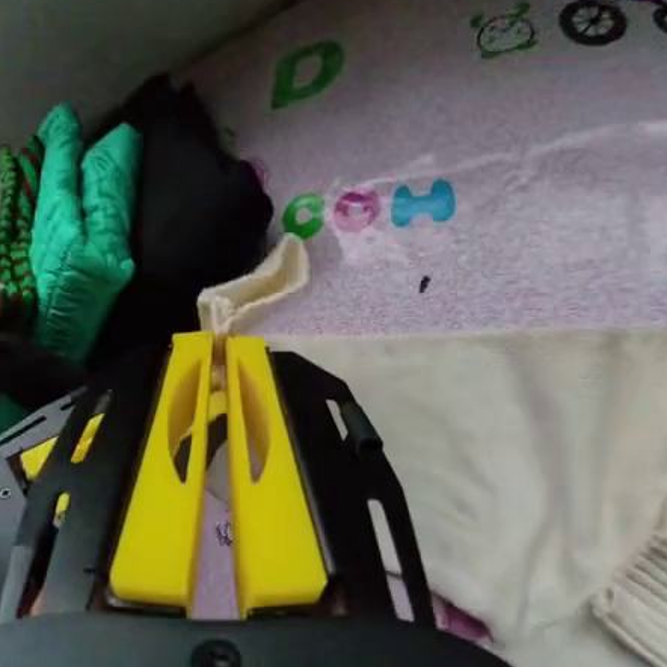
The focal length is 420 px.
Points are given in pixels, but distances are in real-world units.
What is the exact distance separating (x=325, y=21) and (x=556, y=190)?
0.302 metres

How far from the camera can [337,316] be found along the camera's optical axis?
294 millimetres

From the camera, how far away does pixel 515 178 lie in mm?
250

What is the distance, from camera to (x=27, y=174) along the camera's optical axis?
34.1 centimetres

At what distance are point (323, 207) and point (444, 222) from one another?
0.099 meters

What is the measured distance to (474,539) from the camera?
0.204 m

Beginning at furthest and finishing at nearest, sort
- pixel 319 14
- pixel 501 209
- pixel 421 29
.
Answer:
pixel 319 14
pixel 421 29
pixel 501 209

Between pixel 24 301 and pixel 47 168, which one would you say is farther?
pixel 47 168

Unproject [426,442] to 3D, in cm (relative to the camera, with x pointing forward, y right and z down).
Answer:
(23.9, 5.4, 6.1)

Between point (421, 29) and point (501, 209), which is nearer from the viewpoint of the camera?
point (501, 209)

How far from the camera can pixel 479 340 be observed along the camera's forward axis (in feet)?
0.789

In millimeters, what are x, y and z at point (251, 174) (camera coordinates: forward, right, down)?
(310, -60, -124)

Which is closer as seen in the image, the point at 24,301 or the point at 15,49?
the point at 24,301

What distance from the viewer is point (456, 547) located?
0.673 ft

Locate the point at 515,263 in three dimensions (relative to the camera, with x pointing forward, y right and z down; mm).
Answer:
(240, 107, -39)

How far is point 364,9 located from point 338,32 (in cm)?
3.5

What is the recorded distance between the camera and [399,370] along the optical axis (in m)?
0.261

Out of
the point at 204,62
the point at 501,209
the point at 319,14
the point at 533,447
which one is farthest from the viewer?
the point at 204,62

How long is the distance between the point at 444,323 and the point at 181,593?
0.224 metres

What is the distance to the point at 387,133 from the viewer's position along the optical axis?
308 millimetres

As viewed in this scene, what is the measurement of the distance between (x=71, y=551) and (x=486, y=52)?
367mm

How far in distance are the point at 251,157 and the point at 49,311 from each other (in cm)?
23.5

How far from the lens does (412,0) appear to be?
12.60 inches
